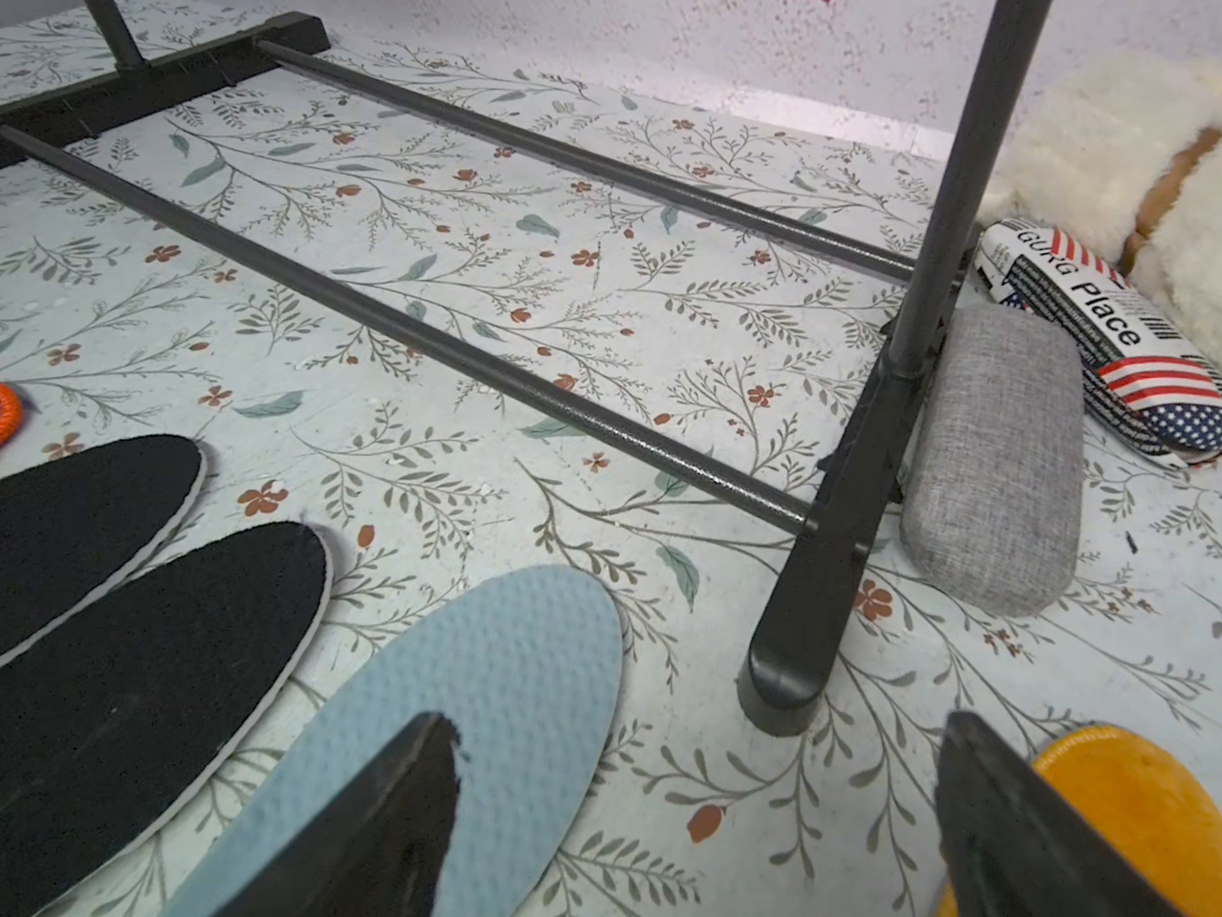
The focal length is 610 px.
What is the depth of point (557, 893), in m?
0.17
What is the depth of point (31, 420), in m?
0.27
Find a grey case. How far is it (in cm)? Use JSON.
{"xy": [991, 493], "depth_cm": 22.8}
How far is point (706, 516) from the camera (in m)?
0.26
